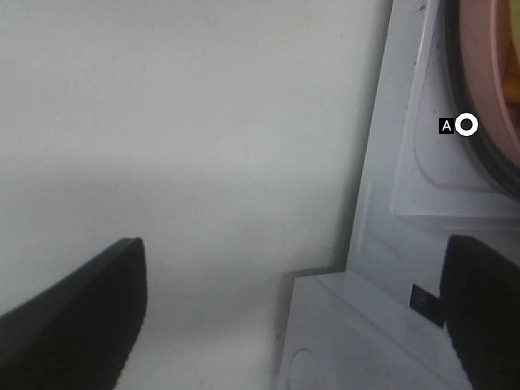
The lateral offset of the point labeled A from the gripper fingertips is 100 millimetres right.
